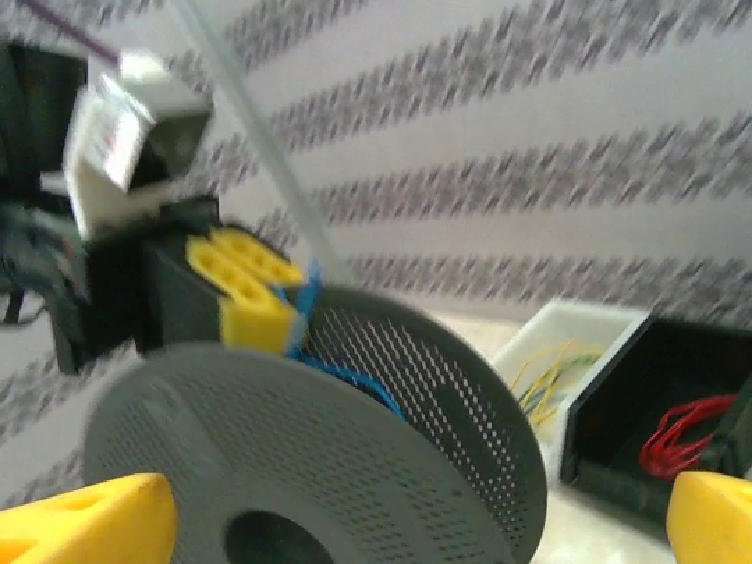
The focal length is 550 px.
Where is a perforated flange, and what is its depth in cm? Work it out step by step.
Location: (451, 396)
Opposite edges: (329, 287), (545, 510)
Size in the image = sqrt((545 - 329)**2 + (510 - 287)**2) = 310 px
True size ~ 13.9 cm
Distance from the camera = focal length * true size / size in the image = 550 * 13.9 / 310 = 24.7 cm
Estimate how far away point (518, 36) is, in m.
0.510
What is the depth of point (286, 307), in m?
0.244
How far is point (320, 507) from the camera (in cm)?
19.3
